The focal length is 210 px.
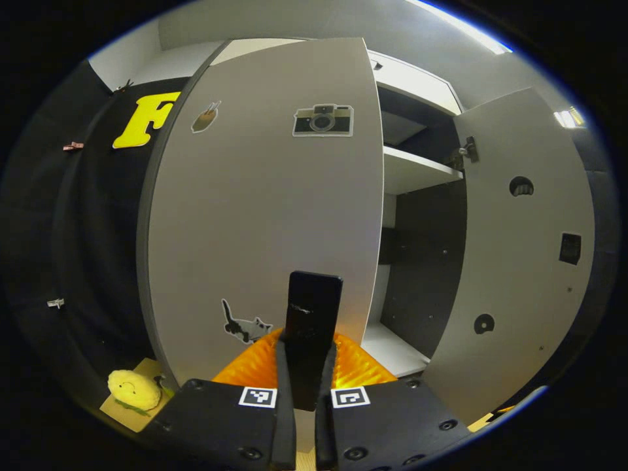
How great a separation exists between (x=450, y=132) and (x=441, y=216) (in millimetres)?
206

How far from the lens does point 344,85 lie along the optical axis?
14.5cm

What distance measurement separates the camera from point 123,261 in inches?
17.71

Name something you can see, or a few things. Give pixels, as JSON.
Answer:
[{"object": "plush toy", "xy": [133, 389]}]

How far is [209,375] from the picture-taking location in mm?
164

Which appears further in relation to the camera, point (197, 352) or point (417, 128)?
point (417, 128)

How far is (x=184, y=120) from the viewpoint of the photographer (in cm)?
17.2

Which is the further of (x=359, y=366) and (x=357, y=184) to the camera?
(x=357, y=184)

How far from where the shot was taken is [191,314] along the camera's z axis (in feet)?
0.537

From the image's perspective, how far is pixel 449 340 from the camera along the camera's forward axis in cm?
27.9

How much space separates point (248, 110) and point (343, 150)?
104mm

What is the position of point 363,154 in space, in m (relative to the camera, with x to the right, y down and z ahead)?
(0.038, -0.068, 0.143)

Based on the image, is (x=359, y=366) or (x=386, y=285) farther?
(x=386, y=285)

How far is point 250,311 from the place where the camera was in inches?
6.06

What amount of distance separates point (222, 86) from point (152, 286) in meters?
0.270

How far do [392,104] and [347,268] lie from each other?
391 mm

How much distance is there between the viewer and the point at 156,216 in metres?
0.170

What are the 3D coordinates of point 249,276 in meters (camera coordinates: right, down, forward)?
(-0.050, 0.036, 0.154)
